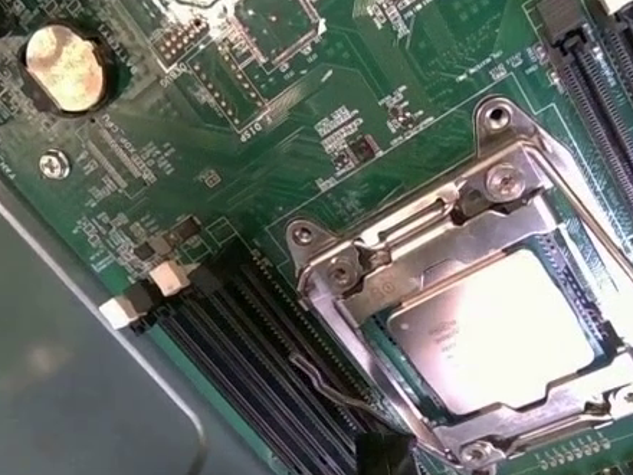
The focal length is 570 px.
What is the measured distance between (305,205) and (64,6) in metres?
0.074

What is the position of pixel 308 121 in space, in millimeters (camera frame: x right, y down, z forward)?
(-2, -28, 138)

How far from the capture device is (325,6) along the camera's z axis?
5.00 inches

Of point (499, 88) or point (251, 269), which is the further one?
point (251, 269)

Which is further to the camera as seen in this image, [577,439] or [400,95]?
[577,439]

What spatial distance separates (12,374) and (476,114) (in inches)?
4.98

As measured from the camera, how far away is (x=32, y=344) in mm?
146

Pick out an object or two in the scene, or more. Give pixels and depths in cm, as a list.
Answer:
- round coin battery [68, 66]: 14.0 cm
- cpu [497, 326]: 14.1 cm
- board [357, 85]: 13.3 cm
- grey case wall [10, 416]: 13.3 cm

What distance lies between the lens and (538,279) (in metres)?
0.134

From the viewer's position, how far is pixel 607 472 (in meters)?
0.161

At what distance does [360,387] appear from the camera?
0.167m

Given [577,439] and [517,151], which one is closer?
[517,151]

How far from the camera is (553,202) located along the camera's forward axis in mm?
131

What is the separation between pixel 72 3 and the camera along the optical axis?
13.9 cm

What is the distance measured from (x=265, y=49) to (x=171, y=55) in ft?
0.076

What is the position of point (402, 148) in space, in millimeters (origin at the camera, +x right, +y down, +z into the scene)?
(20, -21, 136)

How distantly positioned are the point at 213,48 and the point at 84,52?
0.031 metres

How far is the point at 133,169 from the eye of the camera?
15.4cm
